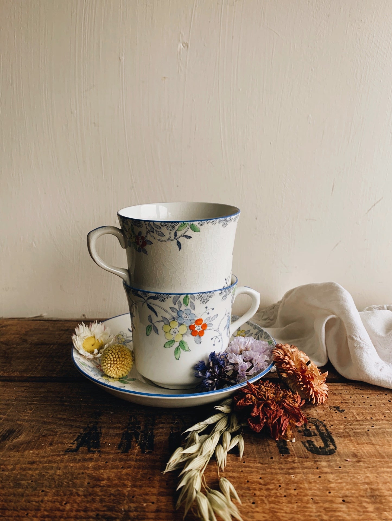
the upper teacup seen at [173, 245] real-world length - 0.097 metres
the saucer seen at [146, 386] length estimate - 0.133 metres
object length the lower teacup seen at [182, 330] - 0.095 metres
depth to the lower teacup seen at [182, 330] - 0.399 metres
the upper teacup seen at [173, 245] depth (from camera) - 0.384 metres
